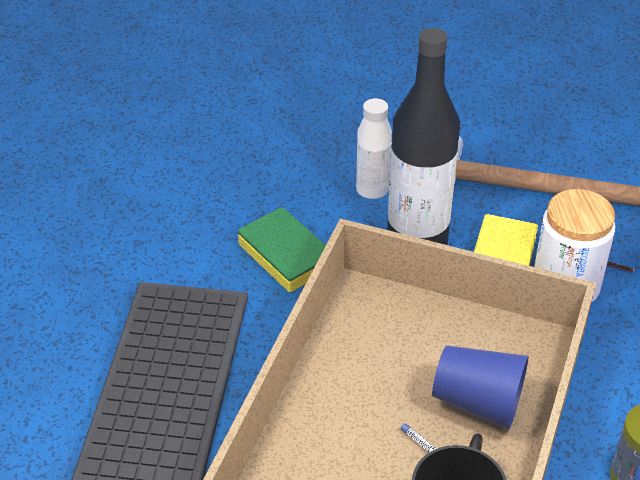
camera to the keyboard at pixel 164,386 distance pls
1.25 m
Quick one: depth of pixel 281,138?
1.58 m
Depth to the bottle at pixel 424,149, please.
1.28 m
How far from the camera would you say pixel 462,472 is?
1.14 m
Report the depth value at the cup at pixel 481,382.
1.18 m
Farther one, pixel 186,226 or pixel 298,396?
pixel 186,226
